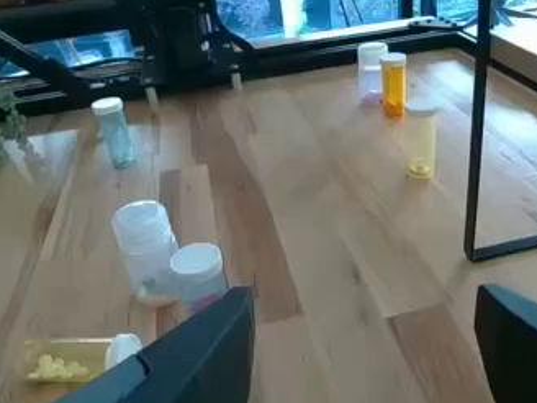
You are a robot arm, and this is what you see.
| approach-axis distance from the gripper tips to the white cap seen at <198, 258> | 15.2 centimetres |
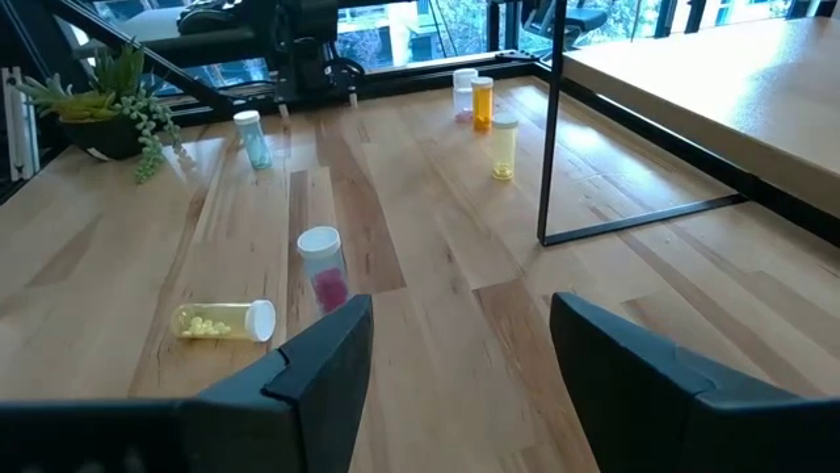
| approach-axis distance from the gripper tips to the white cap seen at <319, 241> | 15.2 centimetres |
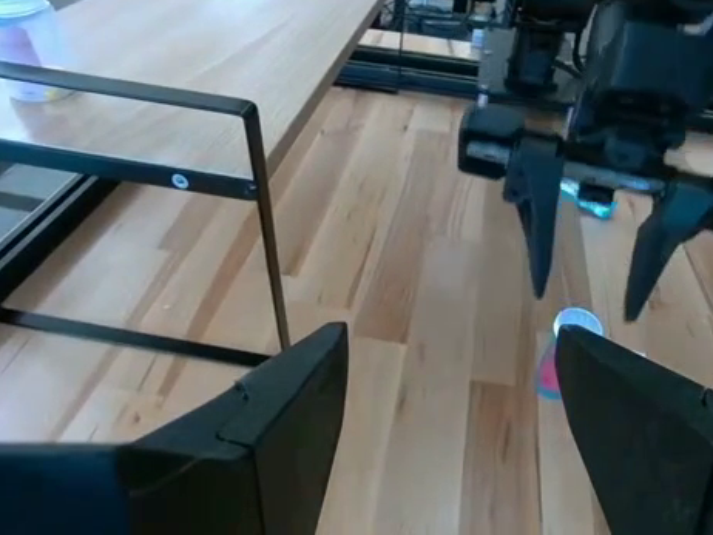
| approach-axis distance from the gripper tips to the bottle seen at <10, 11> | 16.0 centimetres |
